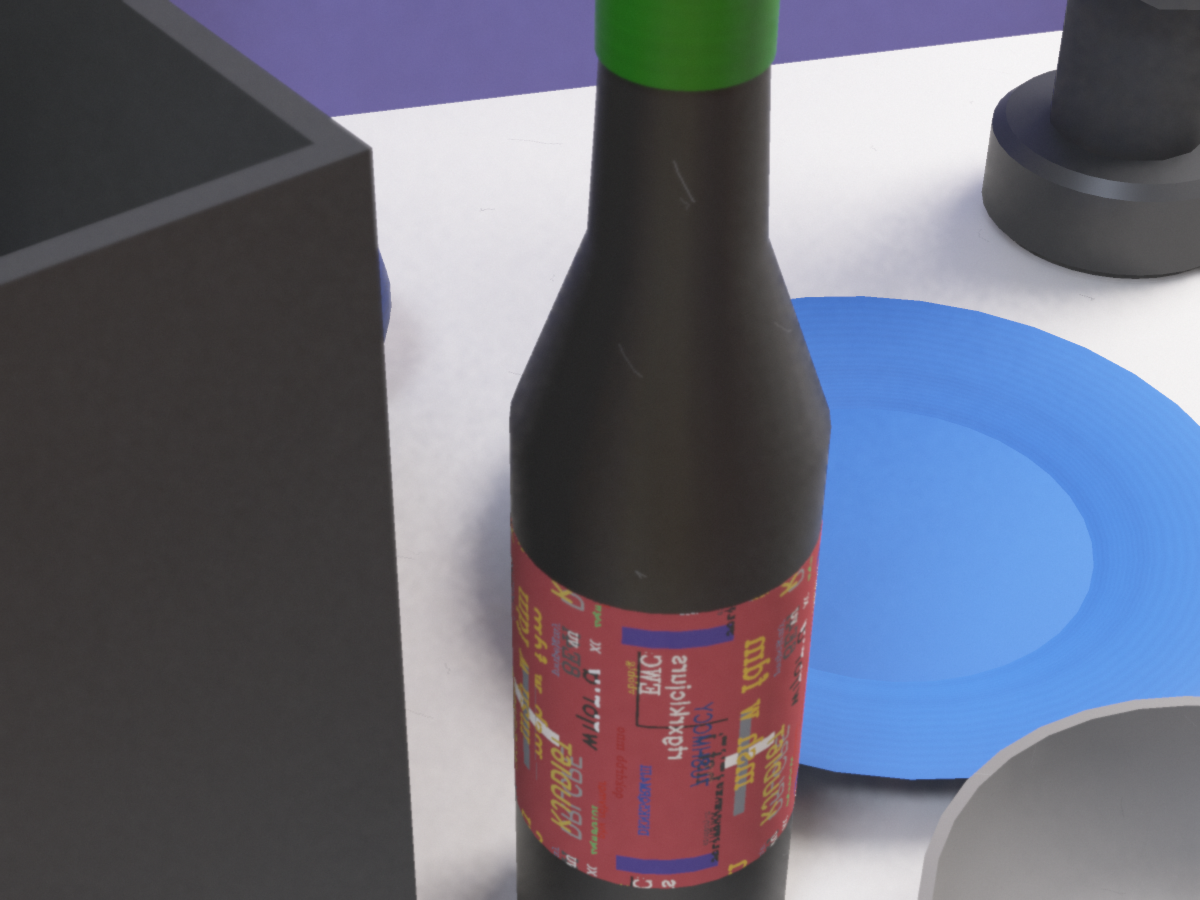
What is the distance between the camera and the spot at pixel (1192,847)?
The distance between the lens and the spot at pixel (1192,847) is 49.4 cm.
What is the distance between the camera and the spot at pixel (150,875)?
The distance between the lens and the spot at pixel (150,875) is 36.9 cm.
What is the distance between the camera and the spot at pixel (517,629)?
The distance between the lens and the spot at pixel (517,629) is 42.6 cm.
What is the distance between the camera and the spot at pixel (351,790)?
The distance between the lens and the spot at pixel (351,790) is 39.2 cm.
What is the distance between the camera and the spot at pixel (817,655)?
The distance between the lens and the spot at pixel (817,655) is 54.9 cm.
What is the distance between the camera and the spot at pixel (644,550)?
The distance between the lens and the spot at pixel (644,550) is 38.7 cm.
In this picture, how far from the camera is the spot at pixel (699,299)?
Along the camera's viewing axis, the spot at pixel (699,299) is 36.9 cm out.
